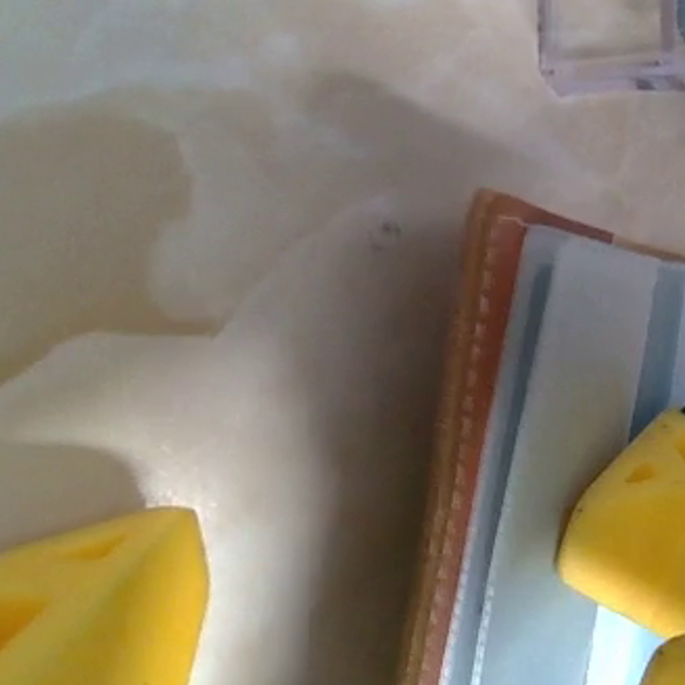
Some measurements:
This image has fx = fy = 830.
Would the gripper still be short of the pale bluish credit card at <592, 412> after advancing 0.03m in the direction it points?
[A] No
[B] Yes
[B] Yes
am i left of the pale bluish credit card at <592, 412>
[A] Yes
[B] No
[A] Yes
